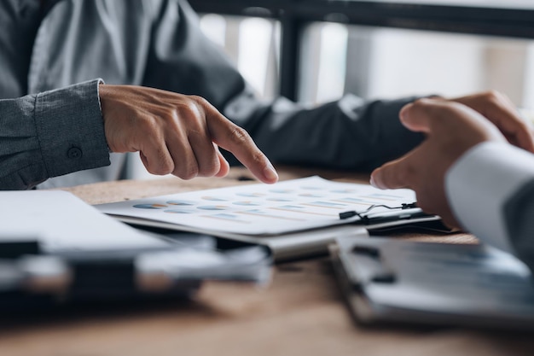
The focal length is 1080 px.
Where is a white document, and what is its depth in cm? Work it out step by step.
Location: (259, 207)
Opposite edges: (101, 210), (413, 197)
Apparent size = sqrt((413 - 101)^2 + (210 - 197)^2) = 312 px
True size: about 27.5 cm
Depth = focal length * true size / apparent size = 1080 * 27.5 / 312 = 95.2 cm
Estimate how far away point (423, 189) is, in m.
0.855
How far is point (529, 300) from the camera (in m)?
0.728
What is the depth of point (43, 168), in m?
1.059
